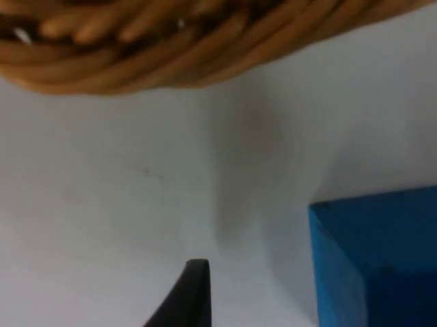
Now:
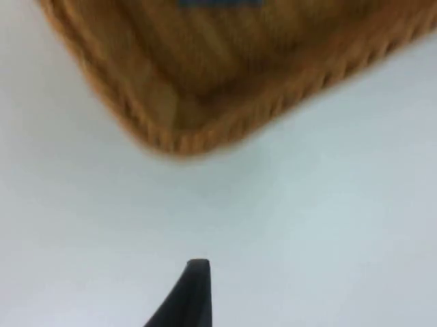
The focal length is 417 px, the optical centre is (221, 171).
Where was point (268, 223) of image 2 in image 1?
[243, 251]
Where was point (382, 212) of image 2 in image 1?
out of view
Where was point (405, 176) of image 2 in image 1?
out of view
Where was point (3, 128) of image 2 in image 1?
out of view
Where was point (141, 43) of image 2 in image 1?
out of view
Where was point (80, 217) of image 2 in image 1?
out of view
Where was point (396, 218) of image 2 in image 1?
out of view
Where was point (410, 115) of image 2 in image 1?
out of view
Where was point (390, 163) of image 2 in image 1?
out of view
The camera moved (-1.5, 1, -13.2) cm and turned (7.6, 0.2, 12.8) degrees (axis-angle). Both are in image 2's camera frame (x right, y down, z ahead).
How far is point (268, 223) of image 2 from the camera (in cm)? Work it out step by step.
In image 1: (243, 251)
Lens distortion: small
Corrected for the turn = (243, 251) rotated by (-7.6, -0.2, -12.8) degrees = (266, 303)
Shift in y = 303 - 223 = 80 px
Pixels from centre = 303 - 171 = 132 px
Depth = (focal length × move down - pixels from centre × move ahead) / shift = (417 × 1 - 132 × (-13.2)) / 80 = (417 - (-1742.4)) / 80 = 2159.4 / 80 = 27.0 cm
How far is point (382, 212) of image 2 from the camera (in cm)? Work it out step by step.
In image 1: out of view, so can't triangulate
Depth by eye ≈ 27.8 cm
